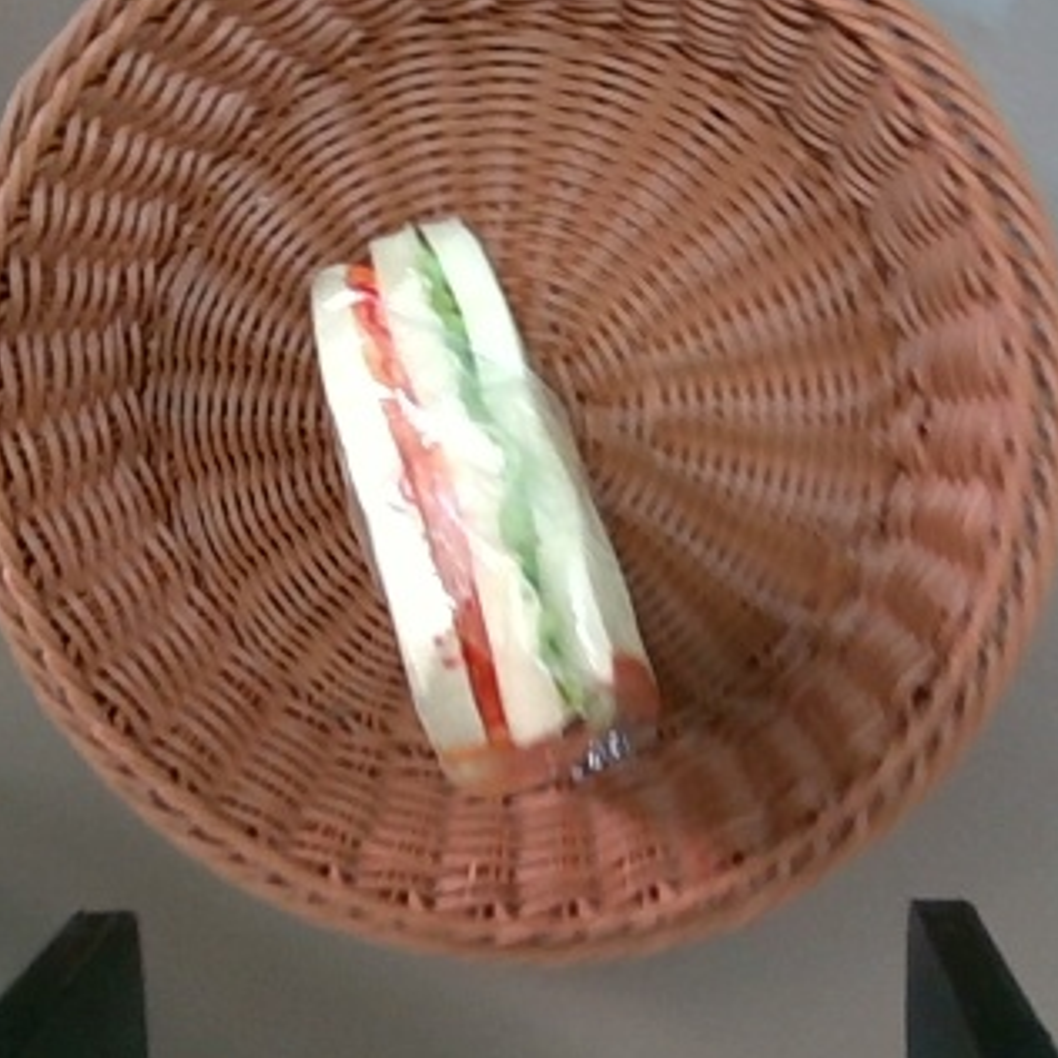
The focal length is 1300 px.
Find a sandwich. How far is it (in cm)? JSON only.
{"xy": [483, 503], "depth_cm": 30.3}
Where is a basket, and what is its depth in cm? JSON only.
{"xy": [838, 262], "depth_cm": 36.6}
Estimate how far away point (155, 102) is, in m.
0.349
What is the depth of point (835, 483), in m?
0.374
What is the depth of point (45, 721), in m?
0.412
